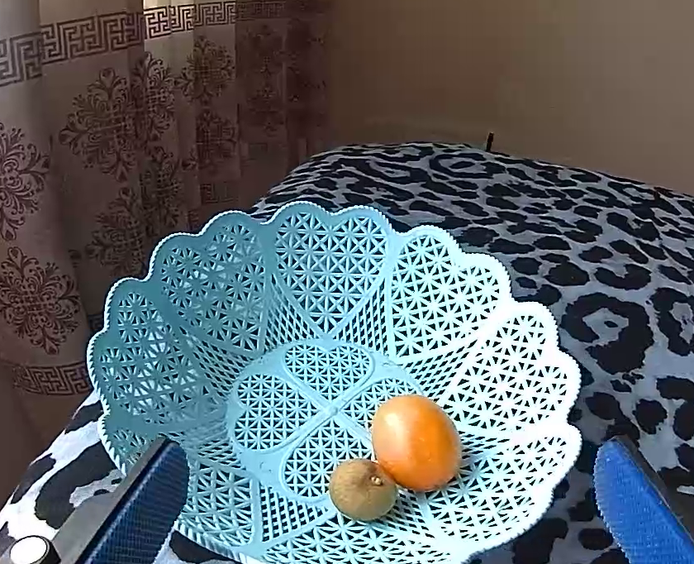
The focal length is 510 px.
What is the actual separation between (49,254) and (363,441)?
47.0 centimetres

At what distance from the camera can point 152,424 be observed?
201 mm

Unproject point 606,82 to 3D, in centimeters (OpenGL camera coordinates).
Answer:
(84.7, 67.7, -144.5)

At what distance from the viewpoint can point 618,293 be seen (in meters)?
0.342

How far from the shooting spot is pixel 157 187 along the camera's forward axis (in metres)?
0.806

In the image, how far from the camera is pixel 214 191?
1076 millimetres

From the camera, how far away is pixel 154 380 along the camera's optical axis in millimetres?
223

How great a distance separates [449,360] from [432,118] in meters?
1.542

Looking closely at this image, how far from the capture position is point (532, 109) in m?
1.565

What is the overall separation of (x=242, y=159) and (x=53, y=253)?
816mm

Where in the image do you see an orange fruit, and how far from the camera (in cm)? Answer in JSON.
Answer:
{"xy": [415, 442], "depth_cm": 20.5}

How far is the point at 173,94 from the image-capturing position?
768 mm

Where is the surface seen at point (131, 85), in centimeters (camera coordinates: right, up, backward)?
(-28.9, 26.0, -59.8)

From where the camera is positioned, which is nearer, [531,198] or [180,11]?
[531,198]

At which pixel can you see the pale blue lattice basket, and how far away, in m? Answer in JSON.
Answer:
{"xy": [193, 297], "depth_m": 0.262}

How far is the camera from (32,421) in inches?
25.01

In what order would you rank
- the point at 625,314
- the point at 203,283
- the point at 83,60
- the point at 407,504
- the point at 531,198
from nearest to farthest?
the point at 407,504 → the point at 203,283 → the point at 625,314 → the point at 531,198 → the point at 83,60

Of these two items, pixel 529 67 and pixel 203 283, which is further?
pixel 529 67

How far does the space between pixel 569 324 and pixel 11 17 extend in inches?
22.96
